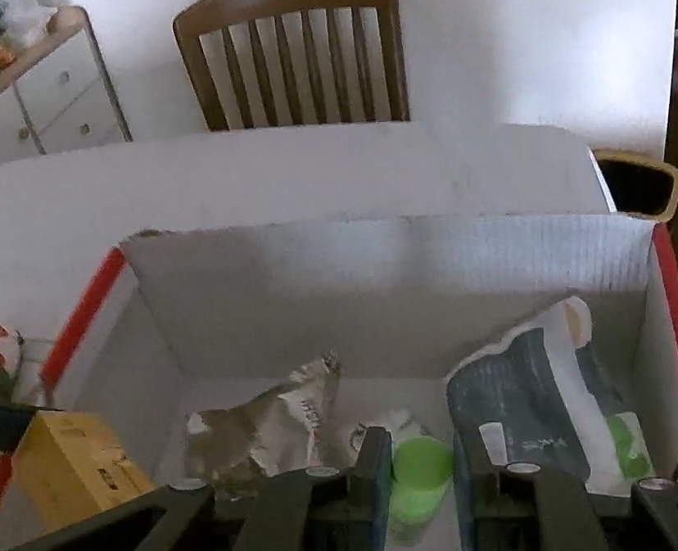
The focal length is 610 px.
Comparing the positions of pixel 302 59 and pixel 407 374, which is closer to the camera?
pixel 407 374

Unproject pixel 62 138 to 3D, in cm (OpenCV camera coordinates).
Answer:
(-60.2, -29.4, 120.3)

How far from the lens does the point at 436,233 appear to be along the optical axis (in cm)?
27.2

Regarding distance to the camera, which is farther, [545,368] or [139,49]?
[139,49]

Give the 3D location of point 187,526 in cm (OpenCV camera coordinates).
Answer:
(-2.1, 3.3, 7.5)

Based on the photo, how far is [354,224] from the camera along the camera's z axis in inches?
10.97

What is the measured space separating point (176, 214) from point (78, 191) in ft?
0.535

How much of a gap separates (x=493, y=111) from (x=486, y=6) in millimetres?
237

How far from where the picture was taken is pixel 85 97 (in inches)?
50.07

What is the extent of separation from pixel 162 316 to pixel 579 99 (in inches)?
43.10

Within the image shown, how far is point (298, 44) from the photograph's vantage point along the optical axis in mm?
1144

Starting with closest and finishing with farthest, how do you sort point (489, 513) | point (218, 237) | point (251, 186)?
point (489, 513), point (218, 237), point (251, 186)

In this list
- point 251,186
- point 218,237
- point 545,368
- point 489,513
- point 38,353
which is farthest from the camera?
point 251,186

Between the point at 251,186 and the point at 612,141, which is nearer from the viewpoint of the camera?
the point at 251,186

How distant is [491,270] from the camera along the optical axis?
276mm

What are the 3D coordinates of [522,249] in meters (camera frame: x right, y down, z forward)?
(0.081, -0.012, 0.265)

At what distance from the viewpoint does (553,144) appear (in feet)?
1.606

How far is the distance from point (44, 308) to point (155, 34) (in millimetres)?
979

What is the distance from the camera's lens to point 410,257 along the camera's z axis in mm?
282

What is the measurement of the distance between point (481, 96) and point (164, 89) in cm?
71.9

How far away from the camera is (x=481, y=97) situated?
3.980ft

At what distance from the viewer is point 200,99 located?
3.912 feet

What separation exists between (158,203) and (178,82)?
89.2 cm
